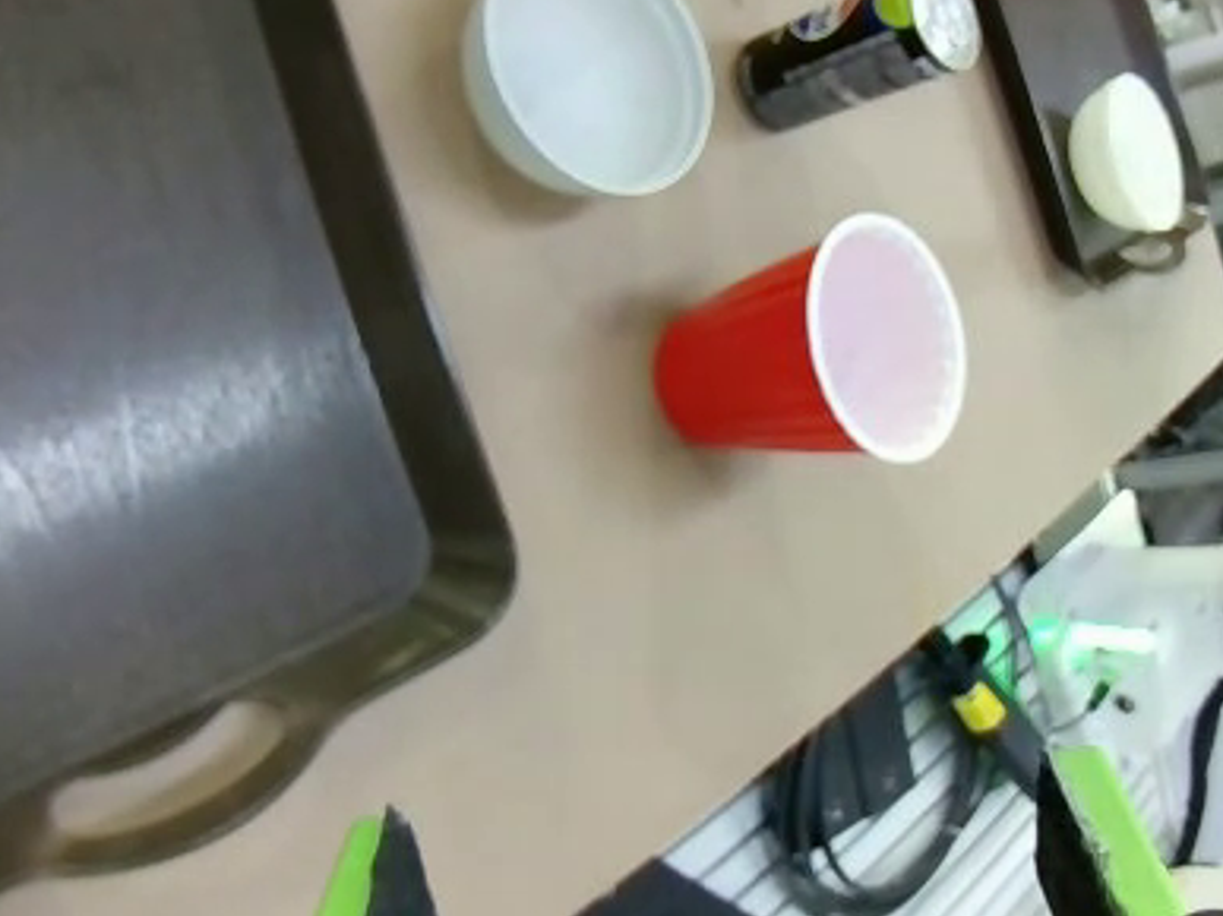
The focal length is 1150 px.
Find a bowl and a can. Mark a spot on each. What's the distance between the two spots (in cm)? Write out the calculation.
Bowl: at (586, 55), depth: about 47.3 cm
Can: at (902, 33), depth: about 48.0 cm
Difference across the image: about 13.7 cm
Depth difference = 48.0 - 47.3 = 0.7 cm
Total distance = sqrt(difference across the image^2 + depth difference^2) = sqrt(13.7^2 + 0.7^2) = 13.7 cm
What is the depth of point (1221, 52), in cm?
236.0
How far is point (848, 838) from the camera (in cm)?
74.5
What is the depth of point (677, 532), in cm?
49.1
